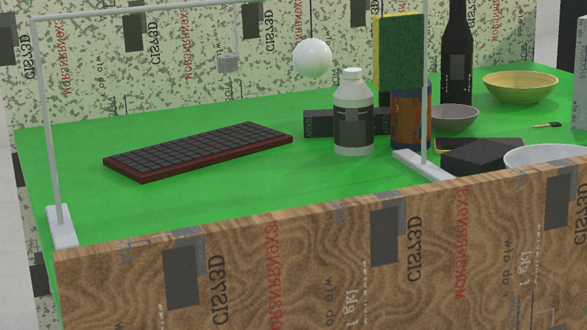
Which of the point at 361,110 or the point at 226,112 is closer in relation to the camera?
the point at 361,110

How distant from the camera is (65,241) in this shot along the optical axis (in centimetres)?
109.7

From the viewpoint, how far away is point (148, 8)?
110.3 cm

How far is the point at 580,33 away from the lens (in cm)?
144.6

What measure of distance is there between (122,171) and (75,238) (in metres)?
0.267

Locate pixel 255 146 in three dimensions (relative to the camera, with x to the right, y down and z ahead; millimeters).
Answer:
(-65, -31, 1441)

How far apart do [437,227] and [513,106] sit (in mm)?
947

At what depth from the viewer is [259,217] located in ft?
2.357

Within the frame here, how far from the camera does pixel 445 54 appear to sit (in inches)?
62.83

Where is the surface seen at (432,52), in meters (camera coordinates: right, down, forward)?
(0.314, -0.256, 1.924)

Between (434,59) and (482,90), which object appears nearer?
(482,90)

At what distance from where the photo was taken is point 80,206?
1244mm

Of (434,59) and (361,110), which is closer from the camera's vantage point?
(361,110)

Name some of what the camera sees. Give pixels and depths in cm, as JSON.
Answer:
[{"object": "box", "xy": [475, 158], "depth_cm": 128.8}, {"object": "keyboard", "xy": [195, 152], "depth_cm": 141.1}, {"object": "bowl", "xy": [519, 82], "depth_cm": 174.2}]

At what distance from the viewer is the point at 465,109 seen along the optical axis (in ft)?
5.096

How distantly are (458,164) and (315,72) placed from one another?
0.275 m

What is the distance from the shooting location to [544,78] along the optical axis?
5.628ft

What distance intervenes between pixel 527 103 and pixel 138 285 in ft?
3.779
